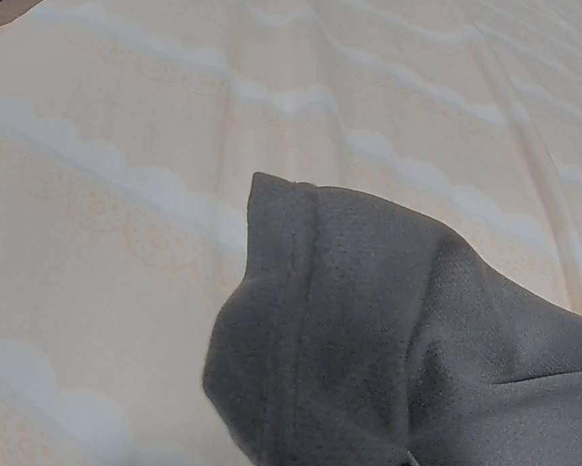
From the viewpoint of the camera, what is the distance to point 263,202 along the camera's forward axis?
0.128m

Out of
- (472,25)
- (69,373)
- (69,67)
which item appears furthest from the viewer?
(472,25)

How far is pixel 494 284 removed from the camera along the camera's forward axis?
12.0 cm

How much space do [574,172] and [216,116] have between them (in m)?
0.202

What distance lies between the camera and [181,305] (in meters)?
0.107

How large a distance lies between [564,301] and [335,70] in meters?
0.163

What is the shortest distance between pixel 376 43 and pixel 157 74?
0.431ft

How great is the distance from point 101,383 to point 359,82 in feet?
0.574

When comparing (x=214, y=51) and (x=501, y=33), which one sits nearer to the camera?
(x=214, y=51)

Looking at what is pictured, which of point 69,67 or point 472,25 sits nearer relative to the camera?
point 69,67

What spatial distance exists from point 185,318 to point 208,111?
0.092 m

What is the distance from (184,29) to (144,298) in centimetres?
15.6

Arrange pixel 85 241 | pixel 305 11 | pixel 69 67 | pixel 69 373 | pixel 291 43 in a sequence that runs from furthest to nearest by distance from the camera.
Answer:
1. pixel 305 11
2. pixel 291 43
3. pixel 69 67
4. pixel 85 241
5. pixel 69 373

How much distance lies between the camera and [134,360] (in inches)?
3.81

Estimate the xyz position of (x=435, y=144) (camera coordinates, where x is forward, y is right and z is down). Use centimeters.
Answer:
(15.8, 6.9, -4.4)

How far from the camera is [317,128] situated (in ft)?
0.503

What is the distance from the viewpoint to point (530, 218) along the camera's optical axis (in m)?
0.141

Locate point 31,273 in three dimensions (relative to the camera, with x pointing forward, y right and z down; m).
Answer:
(0.107, -0.089, 0.012)

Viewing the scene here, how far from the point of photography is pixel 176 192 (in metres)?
0.128

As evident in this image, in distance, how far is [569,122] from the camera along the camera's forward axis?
0.194m

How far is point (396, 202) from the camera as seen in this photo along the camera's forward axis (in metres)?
0.136

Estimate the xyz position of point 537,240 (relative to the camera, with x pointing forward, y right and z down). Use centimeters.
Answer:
(13.5, 11.3, 0.2)
